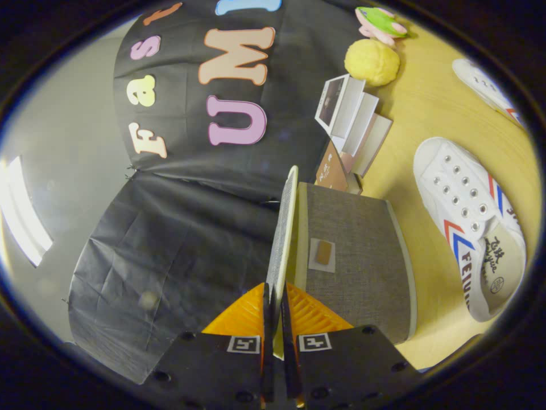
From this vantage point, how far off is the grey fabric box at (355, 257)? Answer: 19.1cm or so.
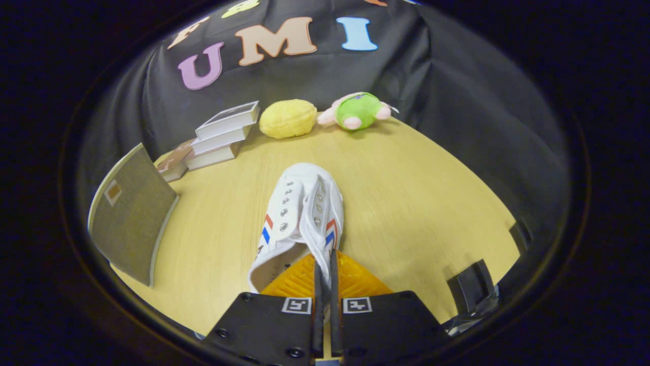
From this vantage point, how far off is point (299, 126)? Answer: 42.0cm or so.
